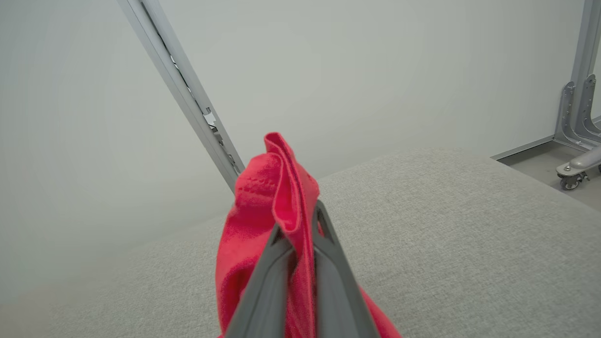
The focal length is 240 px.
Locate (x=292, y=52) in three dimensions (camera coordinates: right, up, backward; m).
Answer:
(-0.018, 0.264, -0.564)

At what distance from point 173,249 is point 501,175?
45.4 centimetres

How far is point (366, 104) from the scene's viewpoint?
632 millimetres

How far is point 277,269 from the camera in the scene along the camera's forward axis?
66 millimetres

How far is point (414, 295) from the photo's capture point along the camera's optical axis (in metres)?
0.181

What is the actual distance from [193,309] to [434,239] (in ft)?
0.811

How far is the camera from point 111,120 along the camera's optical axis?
56.2 cm

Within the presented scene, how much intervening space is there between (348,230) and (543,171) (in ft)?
2.648

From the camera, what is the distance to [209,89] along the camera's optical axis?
57.5 cm

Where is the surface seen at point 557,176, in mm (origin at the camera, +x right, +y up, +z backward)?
(743, -20, -668)

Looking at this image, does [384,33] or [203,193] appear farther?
[203,193]

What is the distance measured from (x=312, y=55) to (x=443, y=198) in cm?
44.3

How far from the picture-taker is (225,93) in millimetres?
584

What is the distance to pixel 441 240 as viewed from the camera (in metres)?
0.218

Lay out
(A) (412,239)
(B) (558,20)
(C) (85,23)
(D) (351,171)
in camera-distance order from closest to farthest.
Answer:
(A) (412,239) → (D) (351,171) → (C) (85,23) → (B) (558,20)

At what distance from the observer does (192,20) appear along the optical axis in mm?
516

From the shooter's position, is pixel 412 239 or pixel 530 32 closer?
pixel 412 239

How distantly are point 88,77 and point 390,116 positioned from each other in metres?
0.717

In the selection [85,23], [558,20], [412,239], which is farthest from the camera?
[558,20]

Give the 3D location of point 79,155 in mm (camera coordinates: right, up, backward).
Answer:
(-544, 34, -580)

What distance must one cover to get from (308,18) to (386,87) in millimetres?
245

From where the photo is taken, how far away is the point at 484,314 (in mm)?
155

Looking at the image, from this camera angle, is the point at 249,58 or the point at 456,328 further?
the point at 249,58
